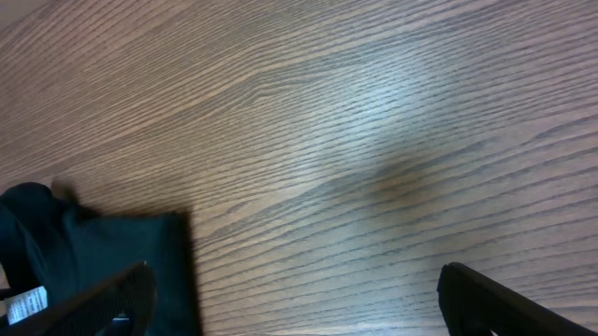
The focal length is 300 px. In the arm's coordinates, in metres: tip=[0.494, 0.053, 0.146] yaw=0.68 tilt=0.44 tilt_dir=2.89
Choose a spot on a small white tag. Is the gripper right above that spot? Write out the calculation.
Small white tag: pixel (25, 303)
Going straight down, the gripper lands at: (348, 196)
Offset right in the image ≈ -0.336 m
Offset up in the image ≈ -0.131 m
Image right, in the arm's axes = (cos(yaw), sin(yaw)) = (cos(0.68), sin(0.68)) = (0.778, 0.629)
Image up, in the arm's axes = (-sin(yaw), cos(yaw)) = (-0.629, 0.778)
Move = offset right × image right + offset up × image up = -0.336 × (0.778, 0.629) + (-0.131) × (-0.629, 0.778) = (-0.179, -0.313) m
New position = tip + move = (0.494, 0.053) + (-0.179, -0.313) = (0.315, -0.260) m
Distance to move = √((-0.179)² + (-0.313)²) = 0.361 m
Lined up (within 0.02 m)? 0.361 ≥ 0.02, so no
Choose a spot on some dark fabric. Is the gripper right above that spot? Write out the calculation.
Dark fabric: pixel (65, 248)
Going straight down, the gripper lands at: (348, 196)
Offset right in the image ≈ -0.307 m
Offset up in the image ≈ -0.076 m
Image right, in the arm's axes = (cos(yaw), sin(yaw)) = (cos(0.68), sin(0.68)) = (0.778, 0.629)
Image up, in the arm's axes = (-sin(yaw), cos(yaw)) = (-0.629, 0.778)
Move = offset right × image right + offset up × image up = -0.307 × (0.778, 0.629) + (-0.076) × (-0.629, 0.778) = (-0.191, -0.252) m
New position = tip + move = (0.494, 0.053) + (-0.191, -0.252) = (0.303, -0.199) m
Distance to move = √((-0.191)² + (-0.252)²) = 0.316 m
Lined up (within 0.02 m)? 0.316 ≥ 0.02, so no
